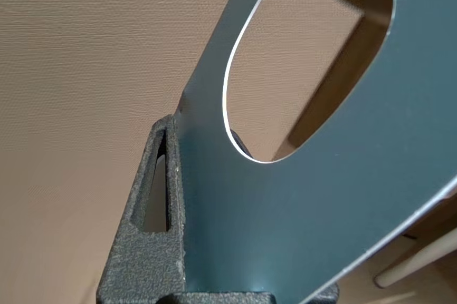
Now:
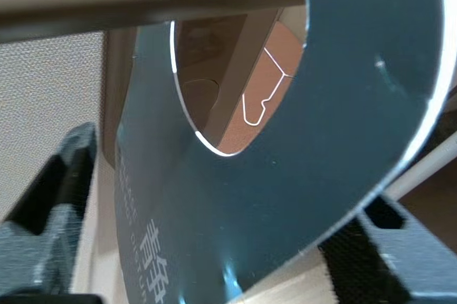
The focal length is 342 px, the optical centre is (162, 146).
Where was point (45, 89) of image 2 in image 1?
[272, 76]
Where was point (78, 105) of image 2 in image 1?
[282, 92]
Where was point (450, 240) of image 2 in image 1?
out of view
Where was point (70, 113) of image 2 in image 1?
[275, 98]
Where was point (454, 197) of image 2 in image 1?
out of view
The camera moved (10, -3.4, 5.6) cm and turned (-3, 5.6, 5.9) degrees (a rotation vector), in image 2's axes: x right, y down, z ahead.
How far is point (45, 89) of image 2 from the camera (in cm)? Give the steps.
Same point in image 1: (272, 76)
Lens distortion: small
With the camera's turn undone = (272, 76) rotated by (3, -5.6, -5.9) degrees = (229, 50)
Parallax in x = 229 - 45 = 184 px
Pixels from centre = 229 - 162 = 67 px
Depth = (focal length × move right - pixels from centre × move ahead) / parallax = (342 × 10 - 67 × 5.6) / 184 = (3420 - 375.2) / 184 = 3044.8 / 184 = 16.5 cm
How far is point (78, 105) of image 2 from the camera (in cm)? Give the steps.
Same point in image 1: (282, 92)
Lens distortion: small
With the camera's turn undone = (282, 92) rotated by (3, -5.6, -5.9) degrees = (240, 65)
Parallax in x = 240 - 78 = 162 px
Pixels from centre = 240 - 162 = 78 px
Depth = (focal length × move right - pixels from centre × move ahead) / parallax = (342 × 10 - 78 × 5.6) / 162 = (3420 - 436.8) / 162 = 2983.2 / 162 = 18.4 cm
